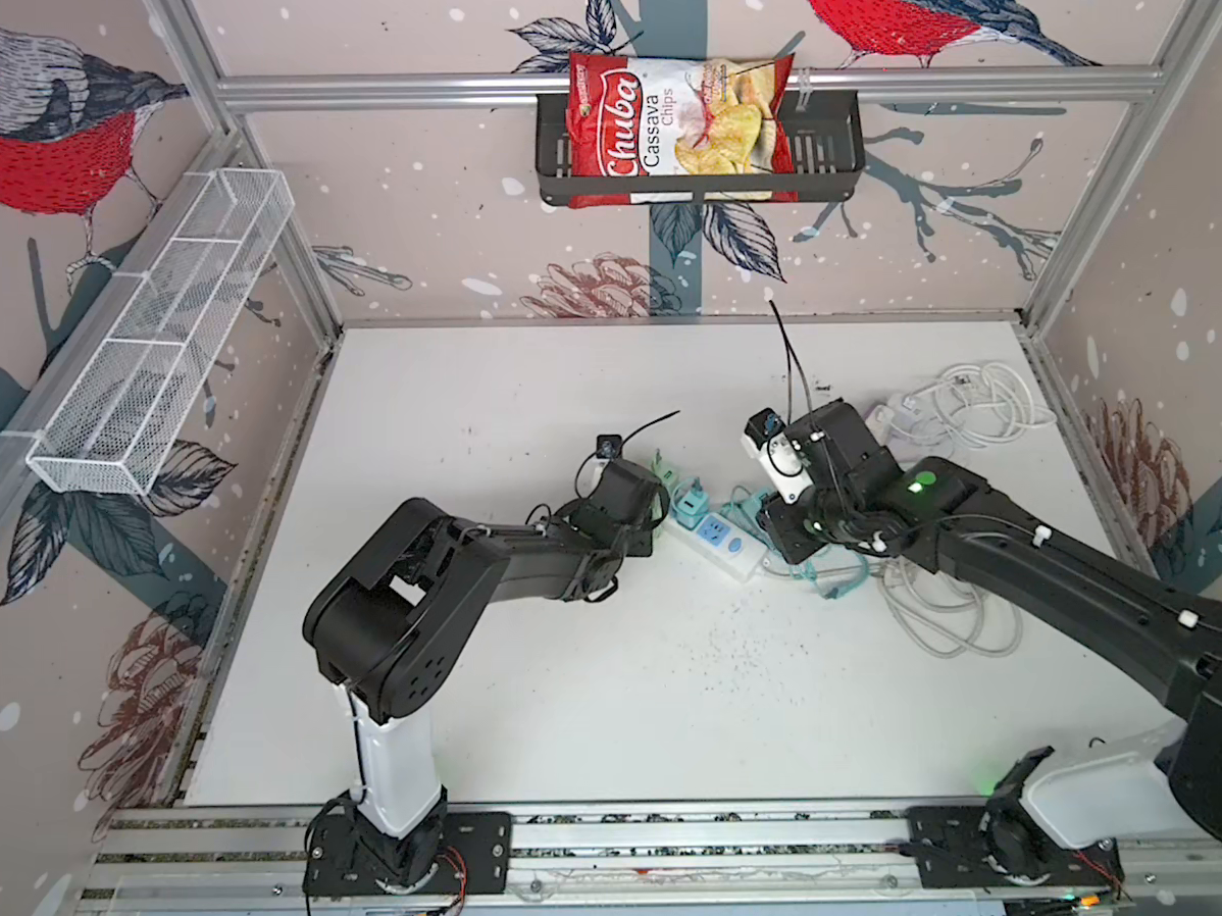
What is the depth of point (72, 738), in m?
0.76
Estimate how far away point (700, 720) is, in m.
0.83
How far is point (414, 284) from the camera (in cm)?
124.9
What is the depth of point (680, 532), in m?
0.96
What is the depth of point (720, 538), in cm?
95.0
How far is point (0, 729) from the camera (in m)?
0.65
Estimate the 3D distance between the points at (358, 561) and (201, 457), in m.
0.56
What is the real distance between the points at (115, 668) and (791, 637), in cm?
74.4
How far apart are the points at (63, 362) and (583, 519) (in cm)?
51.9
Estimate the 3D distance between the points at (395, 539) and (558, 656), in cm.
41.6
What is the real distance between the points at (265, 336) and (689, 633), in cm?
76.8
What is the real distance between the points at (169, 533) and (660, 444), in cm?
63.6
